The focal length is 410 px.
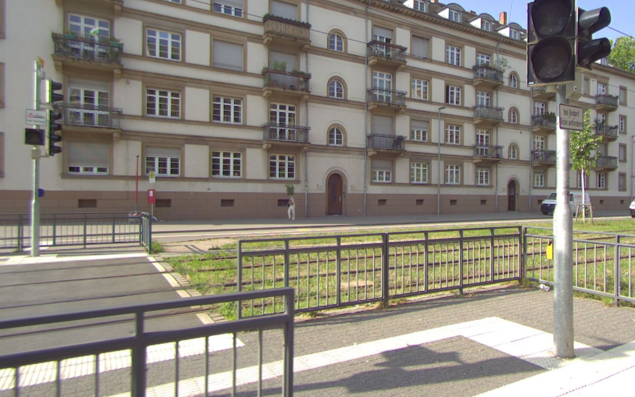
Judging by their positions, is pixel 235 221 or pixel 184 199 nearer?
pixel 235 221

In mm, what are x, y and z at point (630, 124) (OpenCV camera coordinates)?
(36844, -8326, 46721)

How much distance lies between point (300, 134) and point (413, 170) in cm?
1016

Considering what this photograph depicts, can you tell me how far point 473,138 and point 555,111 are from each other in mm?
33330

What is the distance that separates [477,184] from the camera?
34.9 metres

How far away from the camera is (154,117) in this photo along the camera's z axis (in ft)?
75.2

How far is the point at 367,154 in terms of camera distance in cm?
2952

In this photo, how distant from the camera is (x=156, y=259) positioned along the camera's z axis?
893 cm

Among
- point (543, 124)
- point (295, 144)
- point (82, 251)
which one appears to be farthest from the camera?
point (543, 124)

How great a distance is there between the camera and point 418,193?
31.9 m

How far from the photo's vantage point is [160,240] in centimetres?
1242

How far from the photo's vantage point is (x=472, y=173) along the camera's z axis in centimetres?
3457

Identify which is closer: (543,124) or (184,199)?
(184,199)

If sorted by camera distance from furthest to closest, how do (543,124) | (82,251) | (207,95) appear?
(543,124)
(207,95)
(82,251)

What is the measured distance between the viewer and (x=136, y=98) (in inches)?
885

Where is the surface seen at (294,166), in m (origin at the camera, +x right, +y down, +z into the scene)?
(-1.48, -2.00, 26.96)

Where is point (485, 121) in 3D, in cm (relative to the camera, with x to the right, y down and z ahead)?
(1467, -645, 3519)

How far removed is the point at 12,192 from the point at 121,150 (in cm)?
511

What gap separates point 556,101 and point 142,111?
2256 centimetres

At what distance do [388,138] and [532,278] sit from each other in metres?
24.3

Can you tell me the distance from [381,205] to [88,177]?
18766 mm

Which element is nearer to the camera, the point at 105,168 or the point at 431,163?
the point at 105,168

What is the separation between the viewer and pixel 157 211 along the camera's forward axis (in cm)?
2306
